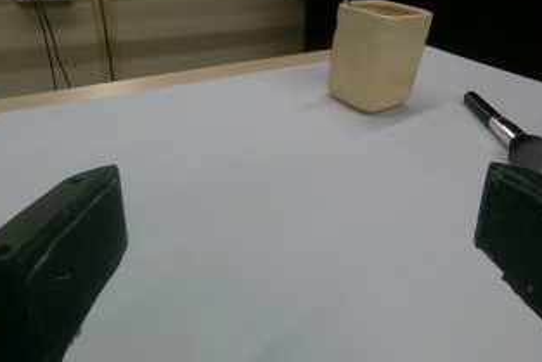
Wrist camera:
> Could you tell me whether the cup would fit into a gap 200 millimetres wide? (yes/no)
yes
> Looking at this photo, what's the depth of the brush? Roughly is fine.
382 millimetres.
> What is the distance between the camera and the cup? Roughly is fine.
I'd estimate 390 millimetres.
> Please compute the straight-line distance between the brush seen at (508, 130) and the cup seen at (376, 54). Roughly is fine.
~155 millimetres
